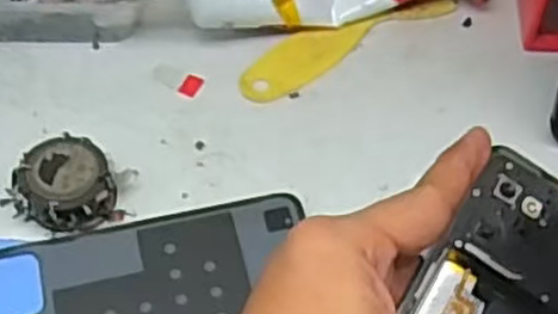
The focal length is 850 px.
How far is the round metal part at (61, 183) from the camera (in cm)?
38.3
